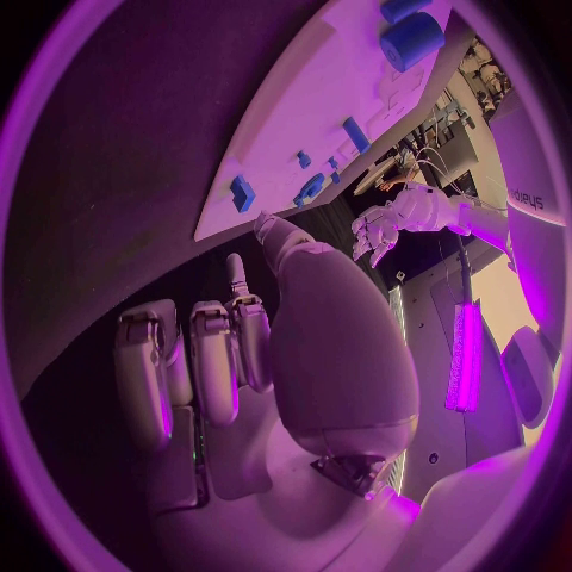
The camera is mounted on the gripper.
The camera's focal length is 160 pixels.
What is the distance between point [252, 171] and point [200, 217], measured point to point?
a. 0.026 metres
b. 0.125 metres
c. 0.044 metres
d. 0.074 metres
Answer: d
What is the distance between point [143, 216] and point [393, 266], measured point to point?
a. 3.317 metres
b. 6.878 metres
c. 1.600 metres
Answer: a
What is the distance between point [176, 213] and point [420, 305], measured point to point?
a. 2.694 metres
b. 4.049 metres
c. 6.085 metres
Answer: a
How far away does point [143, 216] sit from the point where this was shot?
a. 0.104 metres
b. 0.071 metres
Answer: a
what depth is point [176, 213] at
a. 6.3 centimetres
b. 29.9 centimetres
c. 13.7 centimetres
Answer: c
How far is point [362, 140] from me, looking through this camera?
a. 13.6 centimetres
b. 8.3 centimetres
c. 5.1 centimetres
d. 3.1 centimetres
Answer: a
